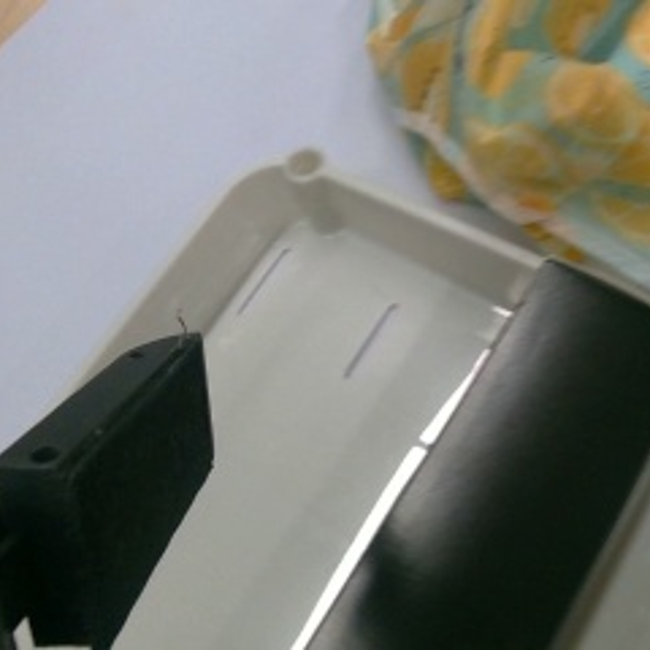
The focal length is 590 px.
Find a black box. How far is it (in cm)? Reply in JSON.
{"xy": [526, 459], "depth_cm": 14.9}
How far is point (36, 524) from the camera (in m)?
0.062
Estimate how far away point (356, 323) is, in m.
0.232
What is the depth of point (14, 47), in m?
0.338
